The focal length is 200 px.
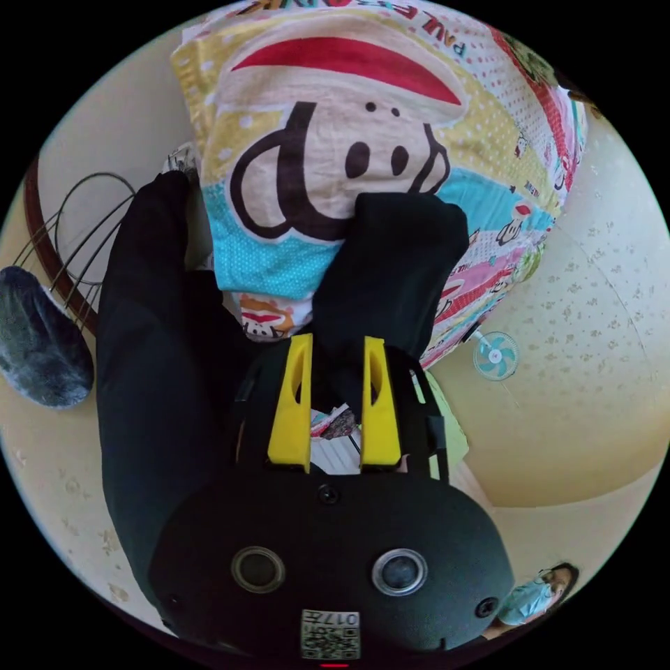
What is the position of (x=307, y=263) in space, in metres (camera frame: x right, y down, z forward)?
(-0.023, -0.060, 0.142)

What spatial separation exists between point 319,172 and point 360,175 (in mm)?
29

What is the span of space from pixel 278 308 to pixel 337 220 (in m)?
0.094

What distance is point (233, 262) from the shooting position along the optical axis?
126 millimetres

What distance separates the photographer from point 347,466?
201.1cm

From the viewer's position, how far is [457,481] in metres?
1.841

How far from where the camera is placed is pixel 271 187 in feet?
0.285

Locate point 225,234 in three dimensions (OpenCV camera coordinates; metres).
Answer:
(-0.080, -0.076, 0.114)

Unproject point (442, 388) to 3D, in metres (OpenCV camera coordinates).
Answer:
(1.246, 0.550, 2.102)

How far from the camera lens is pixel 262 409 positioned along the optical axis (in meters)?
0.076

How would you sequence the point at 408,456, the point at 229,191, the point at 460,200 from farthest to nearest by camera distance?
the point at 460,200 > the point at 229,191 > the point at 408,456

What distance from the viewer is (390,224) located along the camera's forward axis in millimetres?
127

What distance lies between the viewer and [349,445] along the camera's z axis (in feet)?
6.957

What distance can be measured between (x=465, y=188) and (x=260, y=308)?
0.275 metres

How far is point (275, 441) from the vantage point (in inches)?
2.57

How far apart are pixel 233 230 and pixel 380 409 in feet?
0.464

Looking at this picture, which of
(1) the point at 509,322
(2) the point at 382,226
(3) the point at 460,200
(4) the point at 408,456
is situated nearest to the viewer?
(4) the point at 408,456

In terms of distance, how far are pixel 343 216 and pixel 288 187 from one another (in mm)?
45

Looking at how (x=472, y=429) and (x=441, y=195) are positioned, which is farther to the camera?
(x=472, y=429)

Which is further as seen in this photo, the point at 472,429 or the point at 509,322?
the point at 472,429

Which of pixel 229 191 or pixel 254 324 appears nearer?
pixel 229 191

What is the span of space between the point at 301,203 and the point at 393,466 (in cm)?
14.0

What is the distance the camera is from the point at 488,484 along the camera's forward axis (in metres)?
1.677
